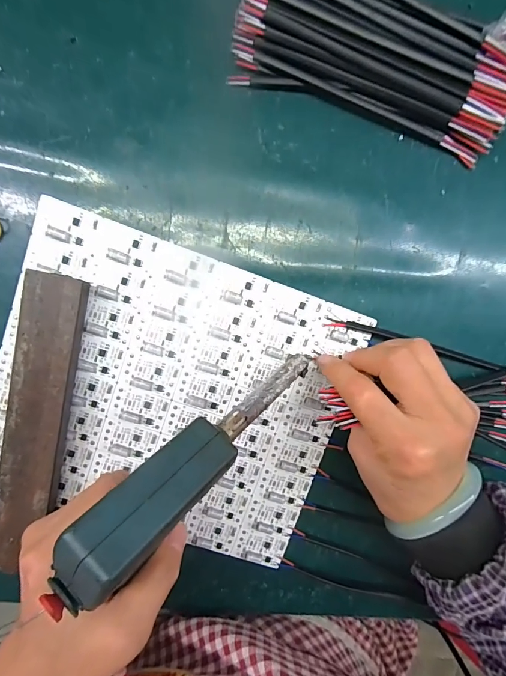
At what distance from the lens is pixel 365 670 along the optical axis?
305mm

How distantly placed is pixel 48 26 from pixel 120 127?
6.6cm

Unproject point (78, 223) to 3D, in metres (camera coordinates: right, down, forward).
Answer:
(-0.114, -0.073, 0.239)

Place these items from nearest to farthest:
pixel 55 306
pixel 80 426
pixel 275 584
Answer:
pixel 55 306 < pixel 80 426 < pixel 275 584

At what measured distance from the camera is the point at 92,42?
233 mm

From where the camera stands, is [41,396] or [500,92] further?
[500,92]

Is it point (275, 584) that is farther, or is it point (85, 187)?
point (275, 584)

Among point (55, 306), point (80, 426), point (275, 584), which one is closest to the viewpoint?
point (55, 306)

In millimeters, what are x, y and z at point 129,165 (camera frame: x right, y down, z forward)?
(-81, -110, 243)

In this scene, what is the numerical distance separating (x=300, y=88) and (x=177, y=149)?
8.8cm

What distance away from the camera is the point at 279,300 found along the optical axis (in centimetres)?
26.0

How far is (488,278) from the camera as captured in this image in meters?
0.280

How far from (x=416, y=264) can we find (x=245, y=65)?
0.555ft

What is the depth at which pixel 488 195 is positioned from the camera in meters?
0.278

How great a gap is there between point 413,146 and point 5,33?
0.264 metres

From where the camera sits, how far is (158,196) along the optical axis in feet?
0.812

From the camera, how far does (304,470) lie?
0.886ft

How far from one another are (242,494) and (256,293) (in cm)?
14.9

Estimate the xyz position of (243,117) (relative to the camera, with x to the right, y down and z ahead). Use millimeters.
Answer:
(-7, -140, 250)

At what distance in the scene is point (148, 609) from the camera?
166 mm

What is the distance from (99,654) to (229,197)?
10.49 inches

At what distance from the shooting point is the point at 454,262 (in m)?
0.275

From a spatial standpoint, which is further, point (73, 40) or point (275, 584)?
point (275, 584)
